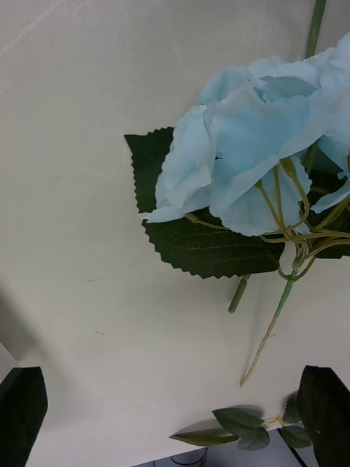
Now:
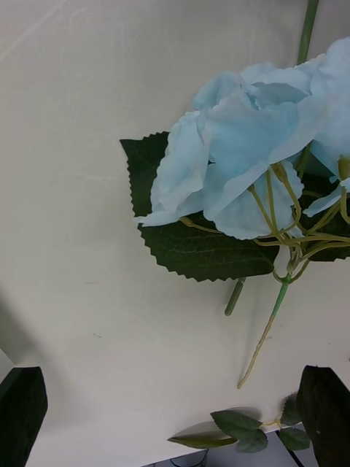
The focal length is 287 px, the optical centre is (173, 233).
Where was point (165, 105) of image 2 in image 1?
[171, 100]
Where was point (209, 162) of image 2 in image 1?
[216, 157]
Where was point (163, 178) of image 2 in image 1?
[168, 174]
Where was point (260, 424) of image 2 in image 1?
[262, 422]
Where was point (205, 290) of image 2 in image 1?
[209, 288]
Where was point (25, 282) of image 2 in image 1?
[28, 278]
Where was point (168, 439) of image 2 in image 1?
[170, 436]
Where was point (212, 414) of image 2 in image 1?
[214, 412]
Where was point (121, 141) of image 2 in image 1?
[125, 136]
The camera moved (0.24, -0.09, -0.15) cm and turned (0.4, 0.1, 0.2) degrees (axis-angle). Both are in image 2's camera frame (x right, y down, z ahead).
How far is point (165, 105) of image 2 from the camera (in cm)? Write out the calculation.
In image 1: (171, 100)
Lens distortion: small
Corrected for the turn = (171, 100) rotated by (-0.4, -0.1, -0.2) degrees = (170, 102)
Parallax in x = 170 − 165 = 5 px, too small to triangulate
Depth ≈ 16.4 cm
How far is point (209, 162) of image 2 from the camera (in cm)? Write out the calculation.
In image 1: (216, 157)
Lens distortion: small
Corrected for the turn = (216, 157) rotated by (-0.4, -0.1, -0.2) degrees = (215, 159)
Parallax in x = 215 − 209 = 6 px, too small to triangulate
Depth ≈ 12.9 cm
